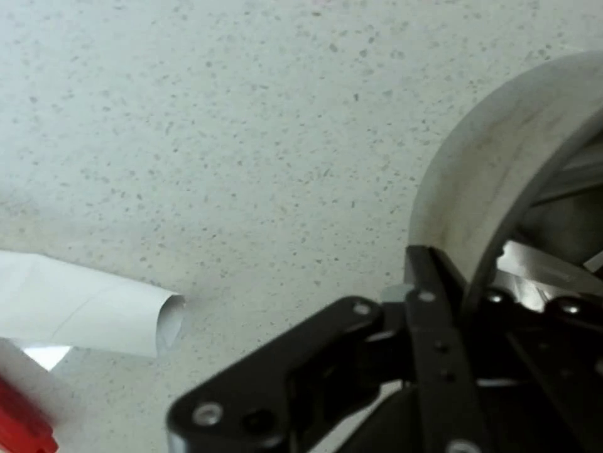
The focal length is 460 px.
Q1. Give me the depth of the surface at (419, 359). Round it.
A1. 9 centimetres

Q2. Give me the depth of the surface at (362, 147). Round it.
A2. 26 centimetres

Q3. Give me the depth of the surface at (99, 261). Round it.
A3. 33 centimetres

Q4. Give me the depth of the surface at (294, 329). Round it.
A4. 11 centimetres

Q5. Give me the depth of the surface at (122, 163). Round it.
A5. 29 centimetres

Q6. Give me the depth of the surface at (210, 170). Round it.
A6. 29 centimetres

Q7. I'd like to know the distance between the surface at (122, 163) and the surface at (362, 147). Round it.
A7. 15 centimetres

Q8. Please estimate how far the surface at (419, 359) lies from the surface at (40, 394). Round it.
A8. 41 centimetres

